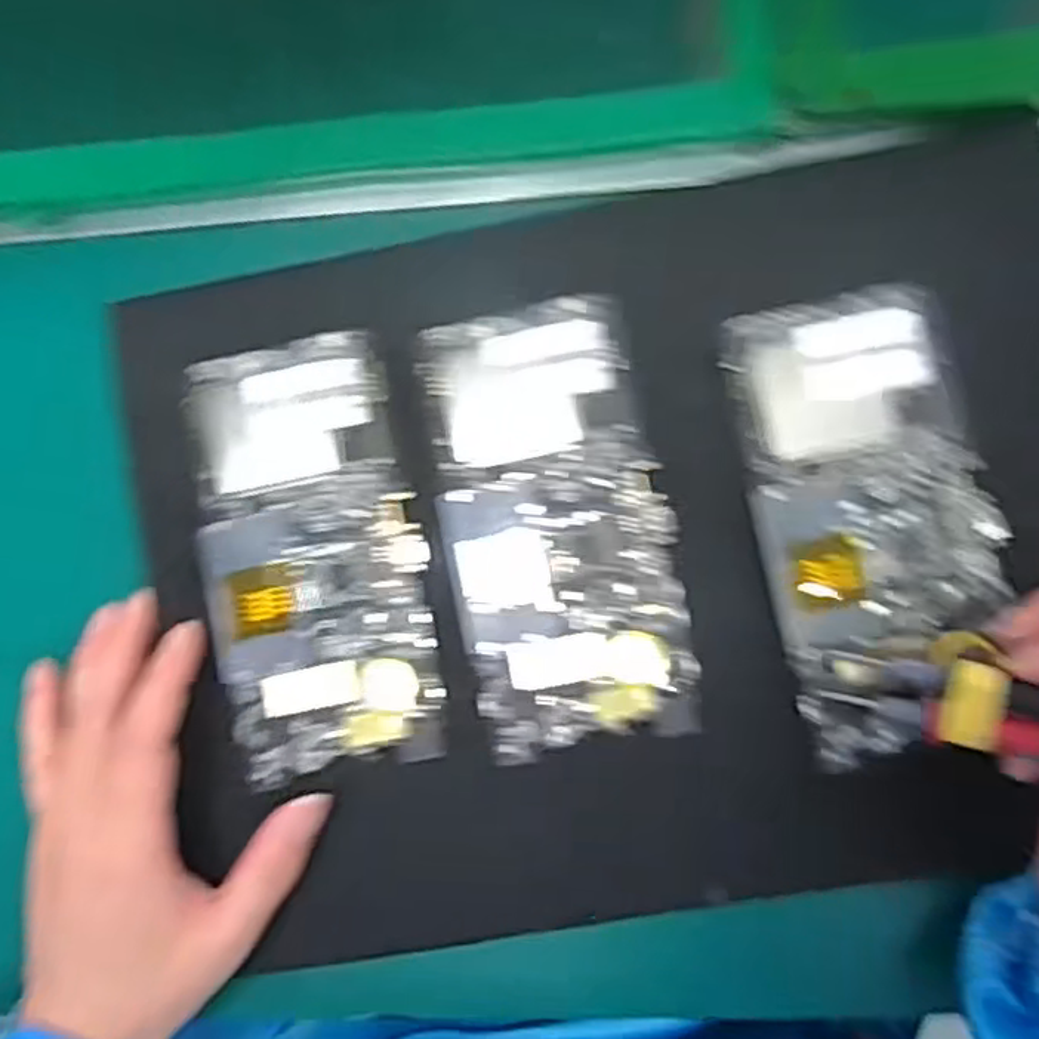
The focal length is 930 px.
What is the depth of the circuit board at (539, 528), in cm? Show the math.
Edge pixels: (532, 304), (618, 735)
True size ≈ 15.4 cm
Size in pixels = √((618 - 532)² + (735 - 304)²) = 439 px
Distance = focal length · true size / size in pixels = 930 · 15.4 / 439 = 32.6 cm
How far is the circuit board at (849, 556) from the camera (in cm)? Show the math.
Edge pixels: (818, 303), (917, 741)
True size ≈ 15.2 cm
Size in pixels = √((917 - 818)² + (741 - 303)²) = 449 px
Distance = focal length · true size / size in pixels = 930 · 15.2 / 449 = 31.5 cm
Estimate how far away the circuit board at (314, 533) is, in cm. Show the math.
Edge pixels: (288, 341), (363, 760)
True size ≈ 15.2 cm
Size in pixels = √((363 - 288)² + (760 - 341)²) = 426 px
Distance = focal length · true size / size in pixels = 930 · 15.2 / 426 = 33.2 cm
